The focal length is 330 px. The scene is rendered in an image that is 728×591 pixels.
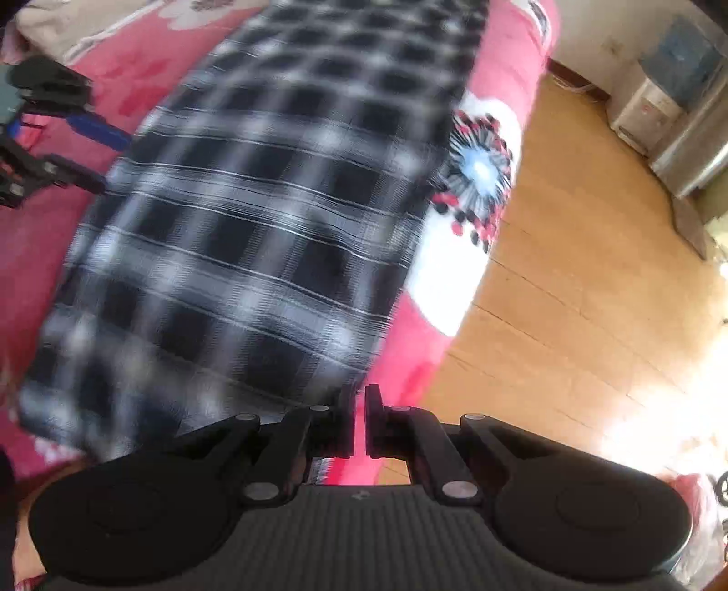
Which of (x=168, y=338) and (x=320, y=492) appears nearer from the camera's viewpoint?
(x=320, y=492)

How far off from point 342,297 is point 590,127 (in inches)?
57.08

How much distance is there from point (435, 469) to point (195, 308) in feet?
0.561

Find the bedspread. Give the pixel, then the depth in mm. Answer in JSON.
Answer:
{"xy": [460, 282], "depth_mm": 224}

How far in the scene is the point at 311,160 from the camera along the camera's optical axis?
0.222 m

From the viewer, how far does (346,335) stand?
19.0 cm

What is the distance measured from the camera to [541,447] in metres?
0.068

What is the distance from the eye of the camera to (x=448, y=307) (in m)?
0.219

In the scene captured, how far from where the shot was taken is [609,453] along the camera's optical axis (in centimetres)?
67.0

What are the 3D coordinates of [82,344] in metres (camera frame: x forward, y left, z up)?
(0.173, 0.189, -0.022)

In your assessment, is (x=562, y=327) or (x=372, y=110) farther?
(x=562, y=327)

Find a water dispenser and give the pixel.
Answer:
(655, 100)

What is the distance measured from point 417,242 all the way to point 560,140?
114.8 cm

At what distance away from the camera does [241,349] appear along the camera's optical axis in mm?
182

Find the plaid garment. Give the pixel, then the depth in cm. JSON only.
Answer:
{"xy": [255, 218], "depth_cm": 20.6}

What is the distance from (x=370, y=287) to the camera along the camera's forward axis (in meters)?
0.199

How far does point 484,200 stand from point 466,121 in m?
0.078

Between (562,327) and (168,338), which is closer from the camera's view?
(168,338)

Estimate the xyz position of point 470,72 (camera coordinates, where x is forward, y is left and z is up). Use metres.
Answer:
(0.270, -0.110, 0.242)

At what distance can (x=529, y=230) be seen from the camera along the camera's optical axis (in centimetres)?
82.0
